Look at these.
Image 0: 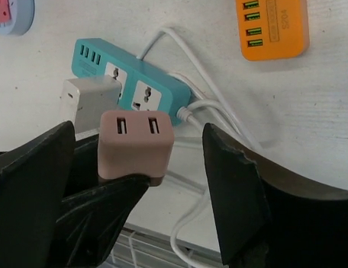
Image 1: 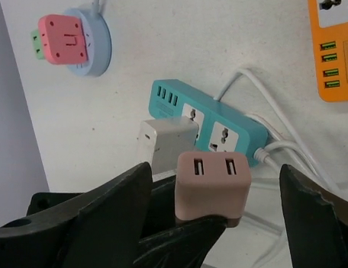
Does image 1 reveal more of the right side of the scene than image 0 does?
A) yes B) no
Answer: B
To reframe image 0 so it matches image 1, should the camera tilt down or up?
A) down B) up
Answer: B
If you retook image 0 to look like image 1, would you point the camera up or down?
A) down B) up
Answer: B
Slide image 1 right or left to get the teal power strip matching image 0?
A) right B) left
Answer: B
